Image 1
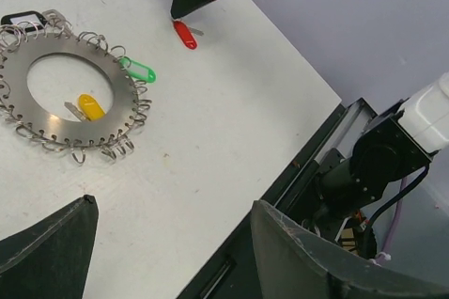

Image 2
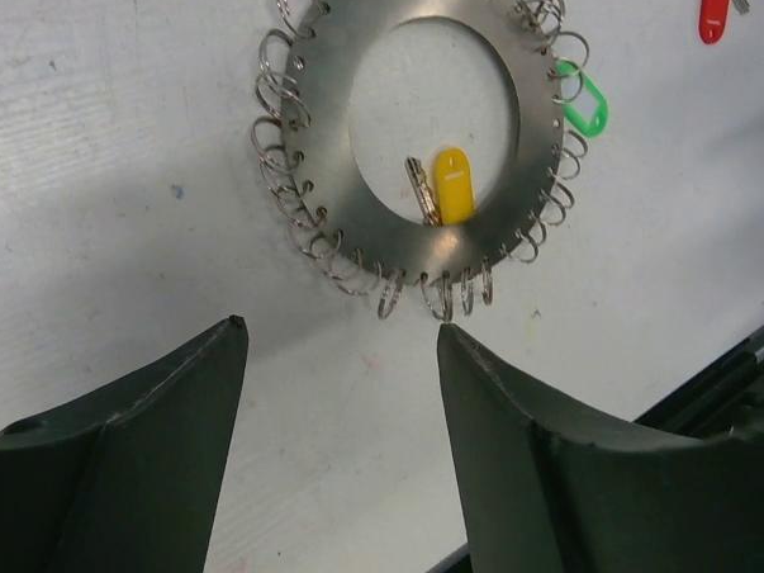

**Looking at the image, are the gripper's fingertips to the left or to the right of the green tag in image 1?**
Right.

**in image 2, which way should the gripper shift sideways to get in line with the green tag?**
Right.

